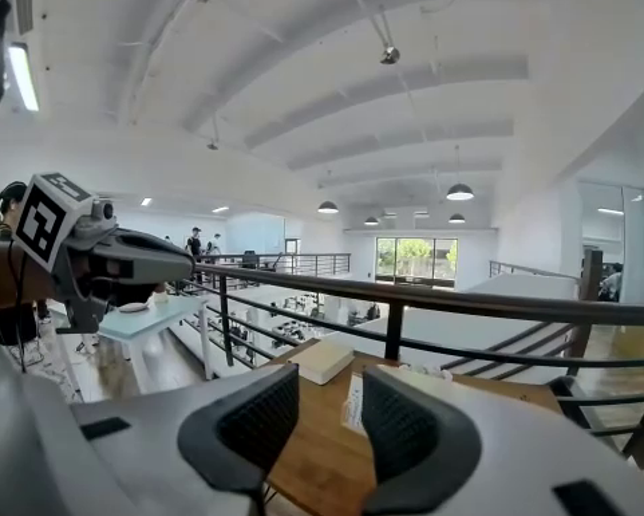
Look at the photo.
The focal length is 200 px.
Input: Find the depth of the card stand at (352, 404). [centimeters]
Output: 42.2 cm
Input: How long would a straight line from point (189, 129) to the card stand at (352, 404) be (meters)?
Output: 4.997 m
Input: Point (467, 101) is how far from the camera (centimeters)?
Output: 244.1 cm
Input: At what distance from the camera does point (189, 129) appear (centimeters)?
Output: 334.5 cm
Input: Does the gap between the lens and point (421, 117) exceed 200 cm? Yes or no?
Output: yes
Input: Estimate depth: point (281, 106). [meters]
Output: 3.248 m
